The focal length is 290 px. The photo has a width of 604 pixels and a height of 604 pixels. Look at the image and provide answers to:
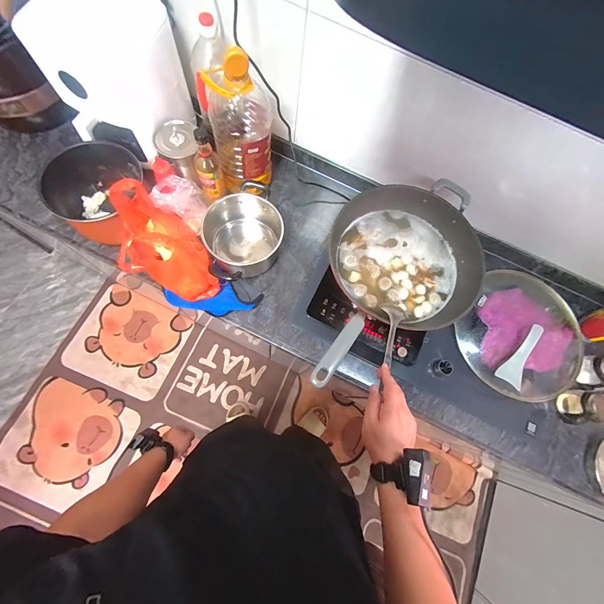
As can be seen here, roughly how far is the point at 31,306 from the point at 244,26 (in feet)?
5.869

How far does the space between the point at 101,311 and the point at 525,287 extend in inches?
75.97

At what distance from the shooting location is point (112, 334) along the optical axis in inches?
61.34

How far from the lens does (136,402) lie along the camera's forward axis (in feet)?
4.762

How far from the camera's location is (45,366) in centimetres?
149.1

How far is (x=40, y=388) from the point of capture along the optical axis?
56.92 inches

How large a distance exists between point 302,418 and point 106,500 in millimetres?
1103

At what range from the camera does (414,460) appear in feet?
1.353

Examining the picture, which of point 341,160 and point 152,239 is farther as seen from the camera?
point 341,160

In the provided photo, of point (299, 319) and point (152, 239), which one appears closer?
point (152, 239)

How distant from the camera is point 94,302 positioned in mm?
1620

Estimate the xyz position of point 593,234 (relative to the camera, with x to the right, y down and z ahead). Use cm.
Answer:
(79.1, -18.2, 78.2)

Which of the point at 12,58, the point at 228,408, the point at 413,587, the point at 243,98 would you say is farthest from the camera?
the point at 228,408

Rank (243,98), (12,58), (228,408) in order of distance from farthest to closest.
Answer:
(228,408), (12,58), (243,98)

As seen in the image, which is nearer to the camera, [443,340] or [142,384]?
[443,340]

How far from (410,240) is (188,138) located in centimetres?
66.4

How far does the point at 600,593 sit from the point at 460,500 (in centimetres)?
55.1

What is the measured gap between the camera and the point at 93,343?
1.529 m

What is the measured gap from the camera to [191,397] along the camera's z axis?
4.868 feet

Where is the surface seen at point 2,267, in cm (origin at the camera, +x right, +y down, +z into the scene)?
(-176.4, -20.6, 169.9)

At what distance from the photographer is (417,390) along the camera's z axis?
79.4 centimetres

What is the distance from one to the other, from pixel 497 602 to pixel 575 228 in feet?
4.721

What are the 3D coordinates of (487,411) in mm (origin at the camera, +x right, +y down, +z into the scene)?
(511, 302, 797)
